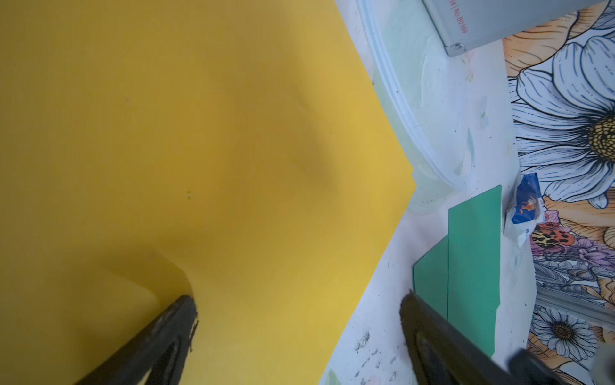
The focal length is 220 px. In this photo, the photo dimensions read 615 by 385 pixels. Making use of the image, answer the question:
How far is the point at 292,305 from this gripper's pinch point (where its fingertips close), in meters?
0.04

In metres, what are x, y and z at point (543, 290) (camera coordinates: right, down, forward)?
(0.754, 0.303, 0.671)

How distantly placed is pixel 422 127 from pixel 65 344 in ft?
0.86

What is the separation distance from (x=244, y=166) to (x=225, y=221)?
0.03 metres

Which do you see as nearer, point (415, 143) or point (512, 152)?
point (415, 143)

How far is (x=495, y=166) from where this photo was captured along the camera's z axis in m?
0.35

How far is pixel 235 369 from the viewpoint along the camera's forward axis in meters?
0.11

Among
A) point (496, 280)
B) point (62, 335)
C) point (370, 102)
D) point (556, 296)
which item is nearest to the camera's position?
point (62, 335)

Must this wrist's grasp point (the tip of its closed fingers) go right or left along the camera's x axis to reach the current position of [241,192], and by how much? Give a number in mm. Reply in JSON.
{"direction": "left", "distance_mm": 29}

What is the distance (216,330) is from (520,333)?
0.79m

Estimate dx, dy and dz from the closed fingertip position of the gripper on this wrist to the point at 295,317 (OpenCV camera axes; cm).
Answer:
(-0.3, 2.3, 3.4)

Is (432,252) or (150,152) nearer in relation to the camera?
(150,152)

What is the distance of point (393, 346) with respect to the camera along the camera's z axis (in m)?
0.20

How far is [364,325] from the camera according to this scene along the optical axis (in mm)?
172

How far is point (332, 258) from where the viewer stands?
14.5 cm

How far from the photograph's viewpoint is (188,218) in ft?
0.31

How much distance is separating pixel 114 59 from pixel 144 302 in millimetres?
87

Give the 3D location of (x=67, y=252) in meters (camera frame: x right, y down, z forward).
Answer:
(-0.079, 0.021, 0.073)

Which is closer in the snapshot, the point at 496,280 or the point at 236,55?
the point at 236,55

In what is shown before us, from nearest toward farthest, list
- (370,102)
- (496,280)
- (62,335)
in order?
(62,335) < (370,102) < (496,280)

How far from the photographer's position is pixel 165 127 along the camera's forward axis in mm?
88

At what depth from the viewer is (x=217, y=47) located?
97mm

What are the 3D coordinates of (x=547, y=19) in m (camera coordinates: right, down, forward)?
(0.200, -0.126, 0.174)

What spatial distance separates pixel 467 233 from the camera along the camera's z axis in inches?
11.53

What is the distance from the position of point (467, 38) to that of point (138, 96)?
27.6 cm

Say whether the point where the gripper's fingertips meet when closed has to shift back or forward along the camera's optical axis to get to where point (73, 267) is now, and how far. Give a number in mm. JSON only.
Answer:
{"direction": "back", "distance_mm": 21}
